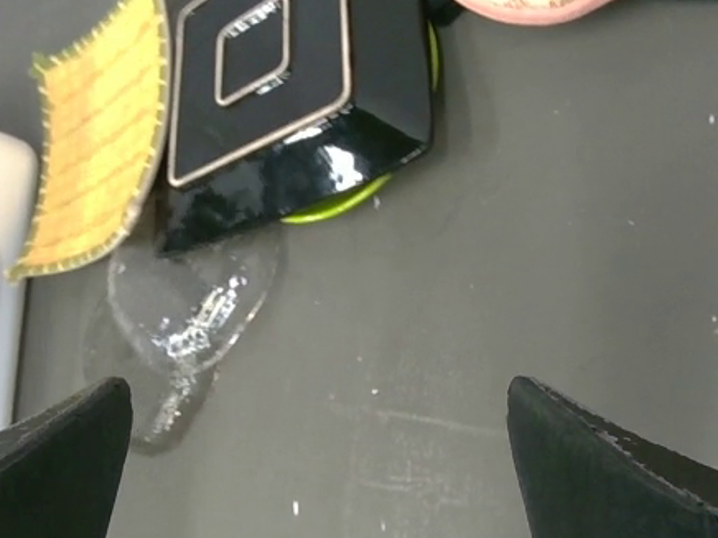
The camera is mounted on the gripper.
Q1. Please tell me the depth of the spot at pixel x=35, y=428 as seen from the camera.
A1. 10.3 cm

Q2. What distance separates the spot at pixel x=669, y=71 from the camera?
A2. 28.9 cm

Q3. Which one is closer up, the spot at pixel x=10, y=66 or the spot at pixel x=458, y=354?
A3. the spot at pixel x=458, y=354

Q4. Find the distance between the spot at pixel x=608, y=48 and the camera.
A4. 30.6 cm

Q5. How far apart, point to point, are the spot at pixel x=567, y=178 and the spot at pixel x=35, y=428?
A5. 26.4 cm

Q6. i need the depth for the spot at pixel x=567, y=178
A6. 30.9 cm

